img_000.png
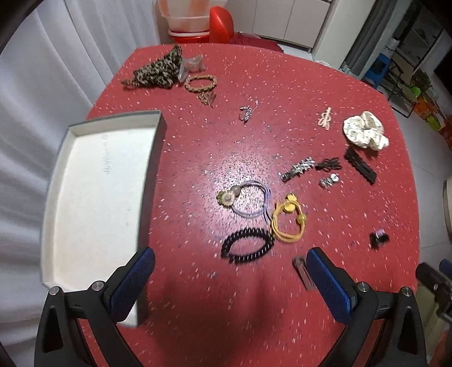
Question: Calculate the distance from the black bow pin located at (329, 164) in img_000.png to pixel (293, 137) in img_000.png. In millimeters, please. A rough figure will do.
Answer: Estimated: 71 mm.

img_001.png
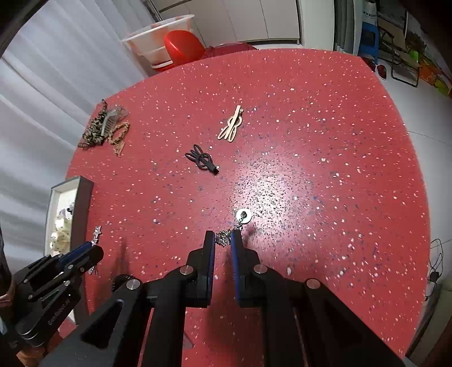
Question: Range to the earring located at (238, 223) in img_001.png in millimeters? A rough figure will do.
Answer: The camera is 153 mm from the earring located at (238, 223) in img_001.png.

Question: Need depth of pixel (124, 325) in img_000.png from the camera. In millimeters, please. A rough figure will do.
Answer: That's 163 mm.

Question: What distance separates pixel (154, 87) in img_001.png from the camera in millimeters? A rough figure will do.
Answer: 324 mm or so.

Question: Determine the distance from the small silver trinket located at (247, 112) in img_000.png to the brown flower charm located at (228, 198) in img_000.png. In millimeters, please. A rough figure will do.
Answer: Somewhere around 141 mm.

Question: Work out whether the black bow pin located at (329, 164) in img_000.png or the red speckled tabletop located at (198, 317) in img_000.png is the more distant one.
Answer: That would be the black bow pin.

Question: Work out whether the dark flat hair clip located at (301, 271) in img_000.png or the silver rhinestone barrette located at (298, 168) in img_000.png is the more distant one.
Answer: The silver rhinestone barrette.

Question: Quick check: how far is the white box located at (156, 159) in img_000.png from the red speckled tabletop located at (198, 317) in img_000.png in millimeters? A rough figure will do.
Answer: Straight line: 214 mm.

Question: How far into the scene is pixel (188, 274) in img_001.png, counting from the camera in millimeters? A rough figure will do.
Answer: That's 72 mm.

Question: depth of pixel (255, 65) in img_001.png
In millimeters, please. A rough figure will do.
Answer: That's 276 mm.

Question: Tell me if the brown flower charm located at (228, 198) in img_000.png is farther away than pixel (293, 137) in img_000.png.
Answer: no

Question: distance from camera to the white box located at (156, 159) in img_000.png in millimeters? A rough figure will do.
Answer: Looks like 232 mm.

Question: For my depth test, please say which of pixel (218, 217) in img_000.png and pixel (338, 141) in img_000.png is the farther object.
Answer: Pixel (338, 141) in img_000.png lies farther out.

